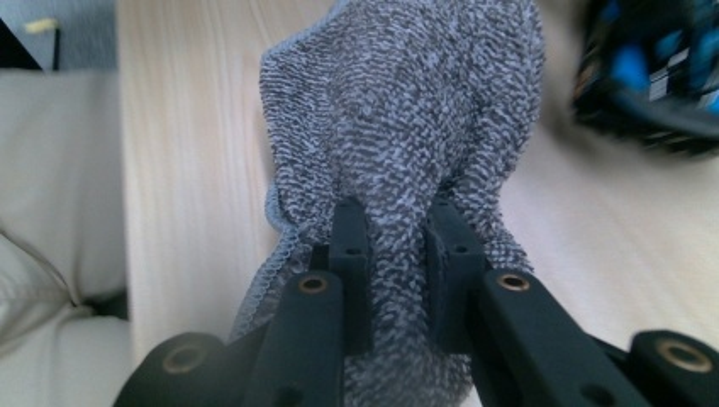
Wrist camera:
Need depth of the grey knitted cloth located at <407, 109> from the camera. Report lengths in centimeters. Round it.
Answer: around 11 cm
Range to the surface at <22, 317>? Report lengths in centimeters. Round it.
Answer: around 26 cm
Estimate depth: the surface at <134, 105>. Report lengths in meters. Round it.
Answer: around 0.19 m
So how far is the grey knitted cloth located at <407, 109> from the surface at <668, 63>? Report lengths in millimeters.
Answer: around 116 mm
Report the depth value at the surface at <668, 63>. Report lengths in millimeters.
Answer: around 144 mm
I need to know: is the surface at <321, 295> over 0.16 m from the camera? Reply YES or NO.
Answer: NO
